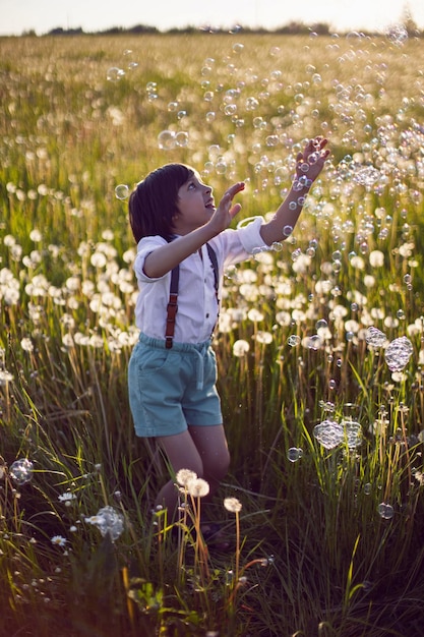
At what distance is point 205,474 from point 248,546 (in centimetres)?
32

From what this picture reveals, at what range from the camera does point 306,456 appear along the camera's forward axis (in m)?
2.76

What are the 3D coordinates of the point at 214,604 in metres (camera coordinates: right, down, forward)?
(0.01, 0.83, 2.22)

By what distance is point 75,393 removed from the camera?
3.37 m

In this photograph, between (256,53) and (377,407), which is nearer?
(377,407)

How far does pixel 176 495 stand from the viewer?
2.77 meters

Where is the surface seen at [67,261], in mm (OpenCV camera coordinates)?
(-907, -361, 4789)

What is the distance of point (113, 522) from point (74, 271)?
2437mm

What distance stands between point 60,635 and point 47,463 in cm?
83

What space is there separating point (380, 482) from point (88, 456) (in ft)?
3.56

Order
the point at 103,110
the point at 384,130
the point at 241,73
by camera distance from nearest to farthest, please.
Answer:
1. the point at 384,130
2. the point at 103,110
3. the point at 241,73

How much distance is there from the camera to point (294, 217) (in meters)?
2.91

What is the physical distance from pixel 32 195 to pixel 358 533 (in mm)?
4106

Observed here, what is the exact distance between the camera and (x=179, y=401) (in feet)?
9.39

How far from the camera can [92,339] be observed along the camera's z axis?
3490 mm

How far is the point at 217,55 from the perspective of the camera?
17891 mm

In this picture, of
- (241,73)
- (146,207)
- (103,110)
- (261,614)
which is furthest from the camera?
(241,73)

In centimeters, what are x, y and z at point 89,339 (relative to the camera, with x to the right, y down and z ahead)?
(-60, 10, 372)

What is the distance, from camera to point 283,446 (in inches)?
123

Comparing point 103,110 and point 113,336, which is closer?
point 113,336

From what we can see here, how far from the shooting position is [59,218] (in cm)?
548

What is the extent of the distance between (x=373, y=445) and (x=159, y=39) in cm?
2168
